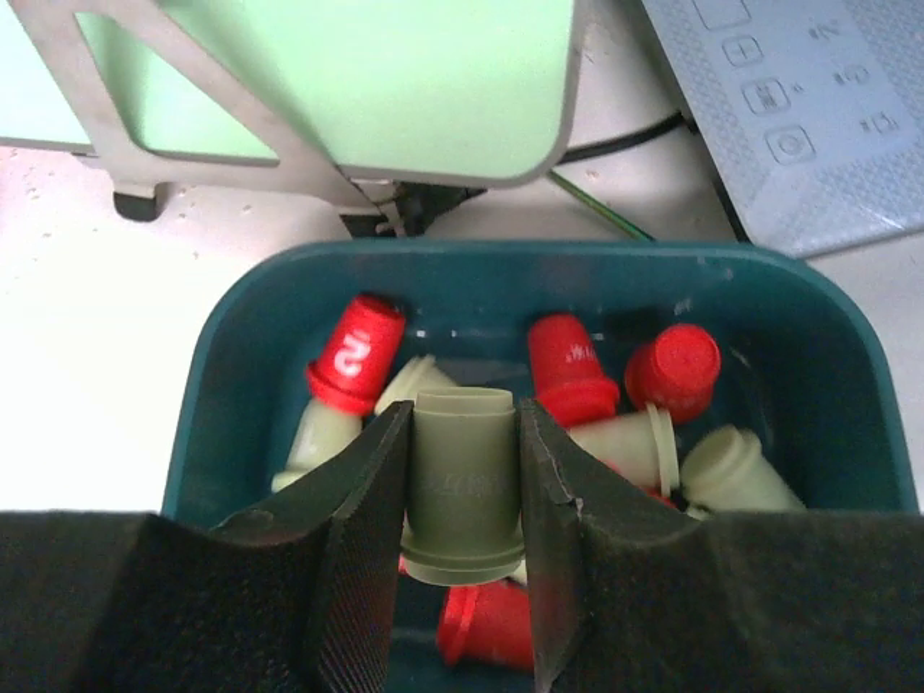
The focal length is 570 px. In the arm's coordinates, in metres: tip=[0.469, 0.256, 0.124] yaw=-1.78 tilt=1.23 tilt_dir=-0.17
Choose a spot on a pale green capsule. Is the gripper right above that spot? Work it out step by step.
Pale green capsule: pixel (462, 484)
Spot straight below the gripper: (444, 418)
Error right in the image ≈ 0.007 m
Error up in the image ≈ -0.019 m
Image right, in the arm's axes = (cos(yaw), sin(yaw)) = (cos(-1.78), sin(-1.78)) = (-0.208, -0.978)
Image up, in the arm's axes = (-sin(yaw), cos(yaw)) = (0.978, -0.208)
Move = error right × image right + error up × image up = 0.007 × (-0.208, -0.978) + (-0.019) × (0.978, -0.208) = (-0.020, -0.003) m
New position = tip + move = (0.469, 0.256) + (-0.020, -0.003) = (0.449, 0.253) m
Length of the move = √((-0.020)² + (-0.003)²) = 0.02022 m
Lined up (within 0.02 m)? 0.02022 ≥ 0.02, so no
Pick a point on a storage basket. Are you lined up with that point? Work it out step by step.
Storage basket: pixel (233, 360)
Spot straight below the gripper: (444, 418)
Error right in the image ≈ -0.088 m
Error up in the image ≈ 0.036 m
Image right, in the arm's axes = (cos(yaw), sin(yaw)) = (cos(-1.78), sin(-1.78)) = (-0.208, -0.978)
Image up, in the arm's axes = (-sin(yaw), cos(yaw)) = (0.978, -0.208)
Move = error right × image right + error up × image up = -0.088 × (-0.208, -0.978) + 0.036 × (0.978, -0.208) = (0.054, 0.079) m
New position = tip + move = (0.469, 0.256) + (0.054, 0.079) = (0.523, 0.335) m
Length of the move = √(0.054² + 0.079²) = 0.096 m
Lined up (within 0.02 m)? 0.096 ≥ 0.02, so no
